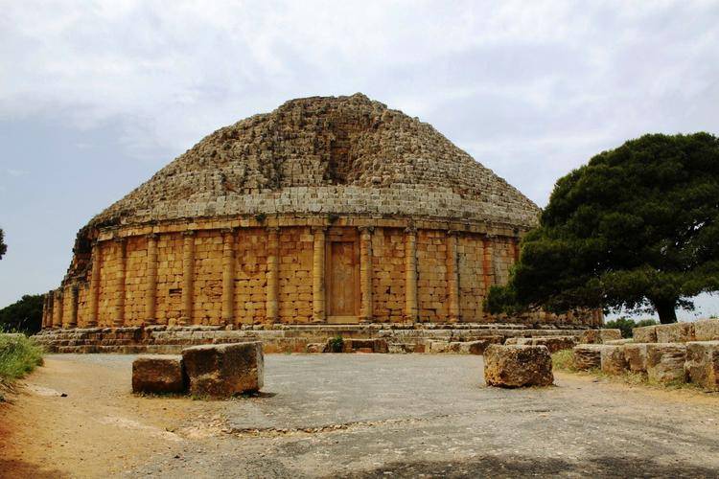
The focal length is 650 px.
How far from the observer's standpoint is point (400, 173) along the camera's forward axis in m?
28.5

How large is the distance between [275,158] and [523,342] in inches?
681

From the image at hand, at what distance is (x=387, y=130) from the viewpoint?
3247 cm

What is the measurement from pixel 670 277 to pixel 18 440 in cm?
1977

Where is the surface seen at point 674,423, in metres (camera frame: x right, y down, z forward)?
(3.34, 1.95, 6.84)

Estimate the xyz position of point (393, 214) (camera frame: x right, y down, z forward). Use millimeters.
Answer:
(1401, -1046, 26578)

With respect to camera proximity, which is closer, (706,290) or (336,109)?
(706,290)

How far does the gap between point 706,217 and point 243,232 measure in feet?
56.8

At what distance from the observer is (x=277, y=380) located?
1148 cm

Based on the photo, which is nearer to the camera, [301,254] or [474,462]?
[474,462]

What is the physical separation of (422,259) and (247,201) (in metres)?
7.65

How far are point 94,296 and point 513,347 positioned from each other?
974 inches

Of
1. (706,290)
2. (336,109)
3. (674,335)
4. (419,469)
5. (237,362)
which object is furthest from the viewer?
(336,109)

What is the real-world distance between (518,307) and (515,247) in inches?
222

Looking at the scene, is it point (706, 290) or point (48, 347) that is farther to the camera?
point (48, 347)

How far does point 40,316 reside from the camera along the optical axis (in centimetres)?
6281

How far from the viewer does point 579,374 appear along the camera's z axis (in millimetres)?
12344

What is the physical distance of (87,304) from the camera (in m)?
30.9

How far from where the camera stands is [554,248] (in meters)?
22.5

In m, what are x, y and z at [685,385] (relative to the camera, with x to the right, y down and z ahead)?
(4.68, 2.10, 9.26)

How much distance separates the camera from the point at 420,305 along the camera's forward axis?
26.3 m

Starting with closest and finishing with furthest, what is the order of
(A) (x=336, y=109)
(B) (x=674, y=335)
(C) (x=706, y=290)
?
(B) (x=674, y=335), (C) (x=706, y=290), (A) (x=336, y=109)

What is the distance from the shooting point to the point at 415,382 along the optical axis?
11180 millimetres
